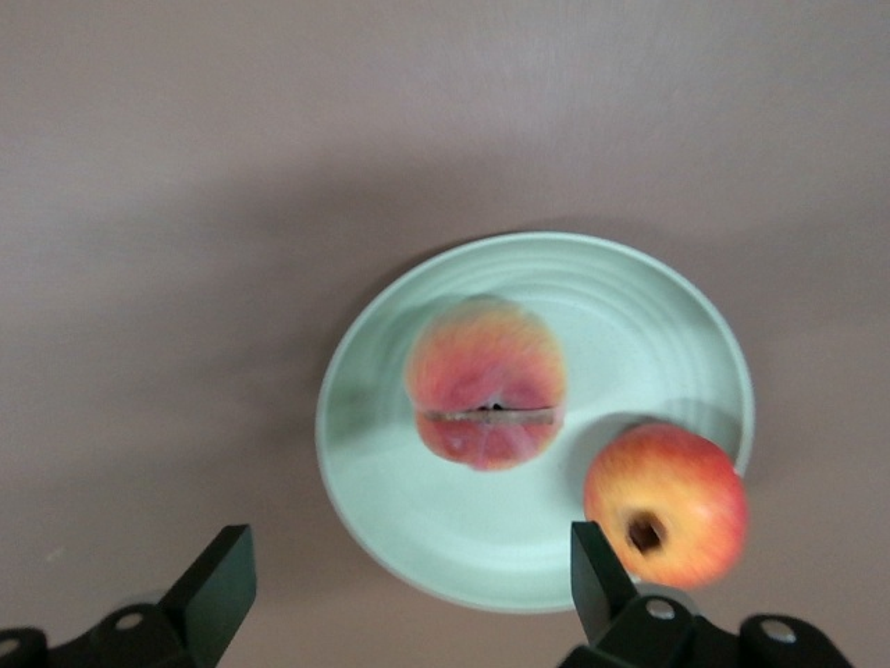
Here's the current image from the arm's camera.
how far left-right is the plate near (477, 539) relative to the hand
1.2in to the right
how far to the fruit near (662, 487) from the fingertips
about 5.4in
How much up or down, in gripper terms, separates the jaws' aim from the plate near (477, 539)?
3.2in down
